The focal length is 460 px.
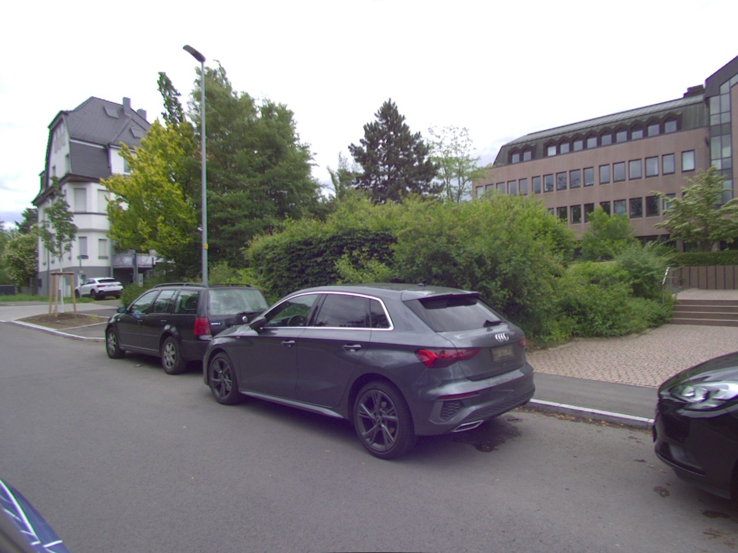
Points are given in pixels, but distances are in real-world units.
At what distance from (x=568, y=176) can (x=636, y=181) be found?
260 inches

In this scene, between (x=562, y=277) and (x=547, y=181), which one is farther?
(x=547, y=181)

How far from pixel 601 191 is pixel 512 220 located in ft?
140

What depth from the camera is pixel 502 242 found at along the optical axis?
831cm

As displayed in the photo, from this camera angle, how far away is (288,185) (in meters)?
21.6

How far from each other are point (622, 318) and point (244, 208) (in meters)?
15.4

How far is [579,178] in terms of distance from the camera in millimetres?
52053

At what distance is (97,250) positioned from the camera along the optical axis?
1439 inches

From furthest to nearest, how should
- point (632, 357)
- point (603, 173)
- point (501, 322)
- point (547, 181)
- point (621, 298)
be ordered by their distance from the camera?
point (547, 181), point (603, 173), point (621, 298), point (632, 357), point (501, 322)

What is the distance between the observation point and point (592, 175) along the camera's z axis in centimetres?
5058

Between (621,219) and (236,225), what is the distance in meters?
35.3

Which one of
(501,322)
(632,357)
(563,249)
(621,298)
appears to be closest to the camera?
(501,322)

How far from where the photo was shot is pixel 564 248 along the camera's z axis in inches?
356

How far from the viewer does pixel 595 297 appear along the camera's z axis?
9.68 meters

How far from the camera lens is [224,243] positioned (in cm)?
2000

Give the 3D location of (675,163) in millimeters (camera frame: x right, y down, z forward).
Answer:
(27865, -9983, 41131)

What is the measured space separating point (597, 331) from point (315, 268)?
669cm

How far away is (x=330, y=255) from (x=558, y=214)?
229 inches

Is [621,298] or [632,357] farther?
[621,298]

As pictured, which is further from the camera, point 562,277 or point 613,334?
point 613,334

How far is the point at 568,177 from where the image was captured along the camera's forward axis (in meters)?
47.6

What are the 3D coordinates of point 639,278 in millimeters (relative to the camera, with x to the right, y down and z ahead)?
(6169, 41, 10318)

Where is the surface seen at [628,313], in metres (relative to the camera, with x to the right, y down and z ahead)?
(5.62, 0.78, 9.83)
